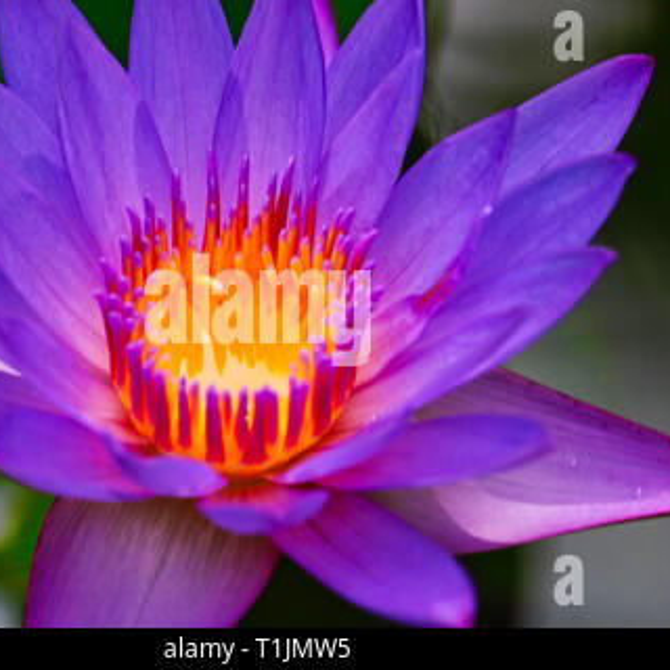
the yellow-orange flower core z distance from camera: 19.1 centimetres
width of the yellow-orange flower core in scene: 2.9 centimetres
